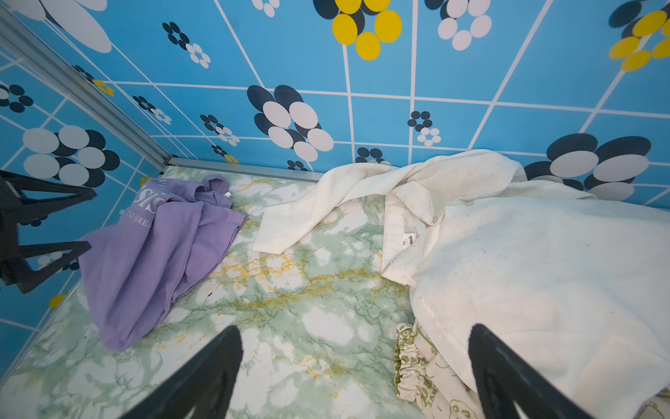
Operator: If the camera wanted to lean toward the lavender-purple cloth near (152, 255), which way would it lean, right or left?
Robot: left
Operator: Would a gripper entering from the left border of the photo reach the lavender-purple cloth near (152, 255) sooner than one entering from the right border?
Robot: yes
